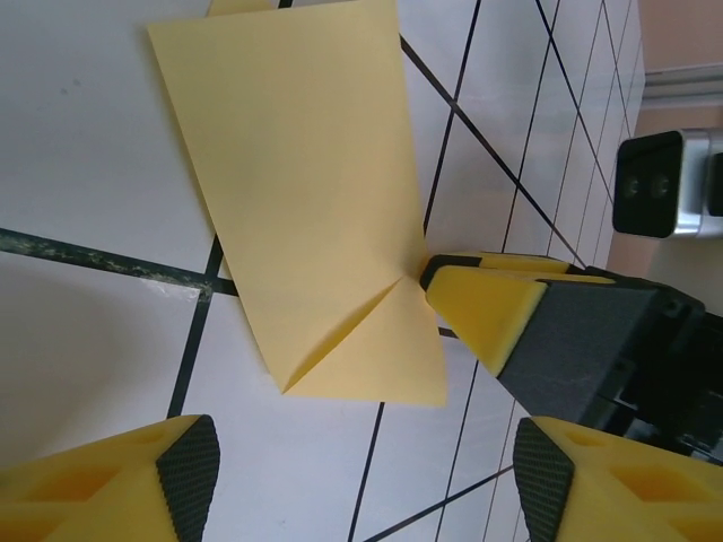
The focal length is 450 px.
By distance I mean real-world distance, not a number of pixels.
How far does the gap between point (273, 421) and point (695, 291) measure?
0.540 ft

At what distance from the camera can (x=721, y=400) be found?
0.14 m

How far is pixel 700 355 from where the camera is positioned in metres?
0.14

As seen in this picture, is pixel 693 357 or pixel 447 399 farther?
pixel 447 399

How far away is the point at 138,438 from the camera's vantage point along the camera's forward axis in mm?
79

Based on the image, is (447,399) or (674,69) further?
(674,69)

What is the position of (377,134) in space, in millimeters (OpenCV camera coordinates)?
(7, -50, 160)

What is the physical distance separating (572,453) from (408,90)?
0.14 m

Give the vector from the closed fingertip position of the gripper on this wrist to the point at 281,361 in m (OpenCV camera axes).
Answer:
(-0.025, -0.007, 0.045)

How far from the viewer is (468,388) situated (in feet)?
0.88

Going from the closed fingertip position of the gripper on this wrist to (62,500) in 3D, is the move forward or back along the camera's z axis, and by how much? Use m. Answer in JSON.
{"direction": "back", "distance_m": 0.032}

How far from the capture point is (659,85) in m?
0.65

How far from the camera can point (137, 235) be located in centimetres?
9.8

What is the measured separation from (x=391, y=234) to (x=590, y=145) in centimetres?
33.7

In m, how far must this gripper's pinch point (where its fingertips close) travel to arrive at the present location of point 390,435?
0.12

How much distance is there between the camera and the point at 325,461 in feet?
0.54

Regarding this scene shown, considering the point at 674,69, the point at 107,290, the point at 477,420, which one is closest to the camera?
the point at 107,290

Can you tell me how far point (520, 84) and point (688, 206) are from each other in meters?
0.13

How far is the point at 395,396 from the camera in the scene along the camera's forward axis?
197 mm

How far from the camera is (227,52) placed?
10.8 cm

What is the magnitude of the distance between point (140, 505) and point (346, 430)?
0.11m

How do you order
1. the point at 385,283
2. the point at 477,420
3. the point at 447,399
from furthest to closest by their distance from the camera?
the point at 477,420, the point at 447,399, the point at 385,283

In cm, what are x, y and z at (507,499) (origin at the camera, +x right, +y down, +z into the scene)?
(12.8, 19.5, 38.3)

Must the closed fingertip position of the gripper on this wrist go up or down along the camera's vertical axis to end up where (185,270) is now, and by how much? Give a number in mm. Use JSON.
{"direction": "up", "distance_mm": 35}

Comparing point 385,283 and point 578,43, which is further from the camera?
point 578,43

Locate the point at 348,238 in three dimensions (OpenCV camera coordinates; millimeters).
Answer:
(-4, -12, 155)

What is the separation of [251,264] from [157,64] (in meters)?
0.05
